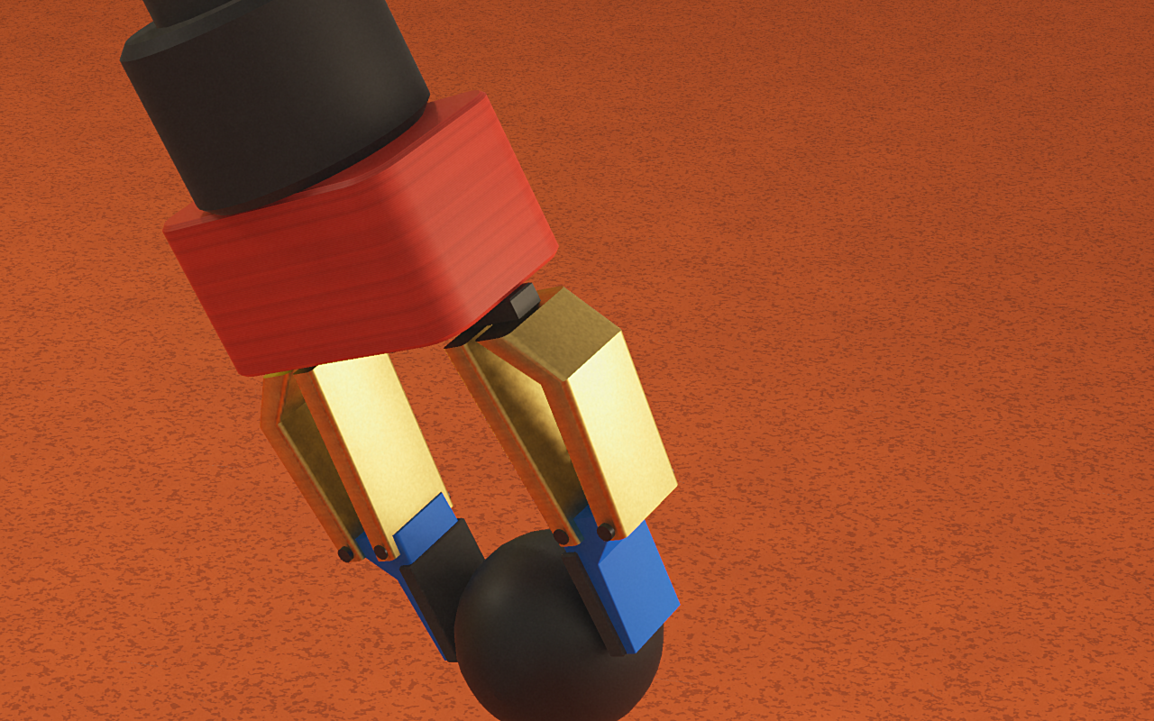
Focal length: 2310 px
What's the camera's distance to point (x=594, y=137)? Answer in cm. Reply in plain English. I'd say 233.8 cm.
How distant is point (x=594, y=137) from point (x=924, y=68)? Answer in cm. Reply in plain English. I'd say 54.9 cm.
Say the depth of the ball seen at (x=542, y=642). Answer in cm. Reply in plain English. It's 59.6 cm away.
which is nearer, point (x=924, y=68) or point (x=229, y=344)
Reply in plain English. Point (x=229, y=344) is closest.
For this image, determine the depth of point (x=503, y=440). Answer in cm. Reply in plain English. Estimated at 57.4 cm.
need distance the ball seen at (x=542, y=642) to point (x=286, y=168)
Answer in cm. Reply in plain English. That's roughly 14.1 cm.
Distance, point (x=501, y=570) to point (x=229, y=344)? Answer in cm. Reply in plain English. Looks like 9.3 cm.
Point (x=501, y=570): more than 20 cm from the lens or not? Yep
